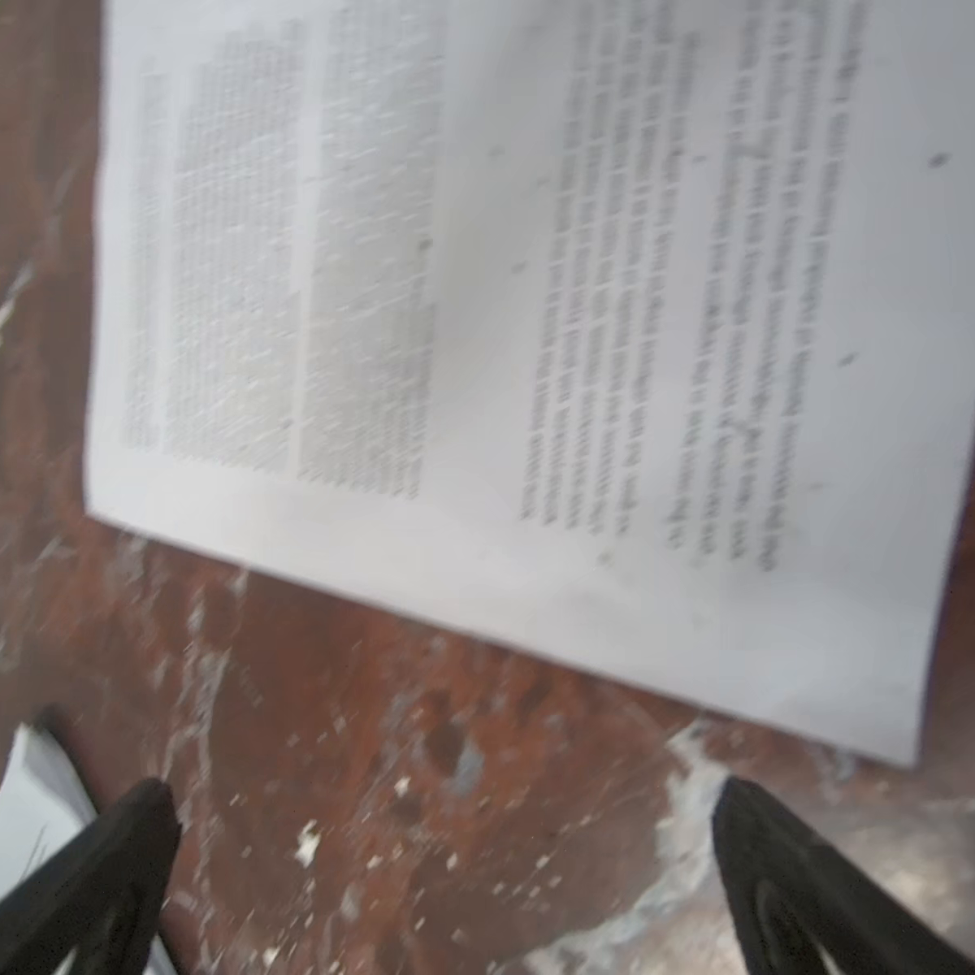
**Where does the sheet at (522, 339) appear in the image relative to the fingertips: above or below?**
Above.

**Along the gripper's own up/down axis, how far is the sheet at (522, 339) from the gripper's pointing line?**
Up: 0.054 m.

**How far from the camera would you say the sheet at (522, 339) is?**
About 0.152 m.

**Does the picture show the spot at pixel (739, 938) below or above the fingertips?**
Below.

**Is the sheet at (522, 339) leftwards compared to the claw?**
No.

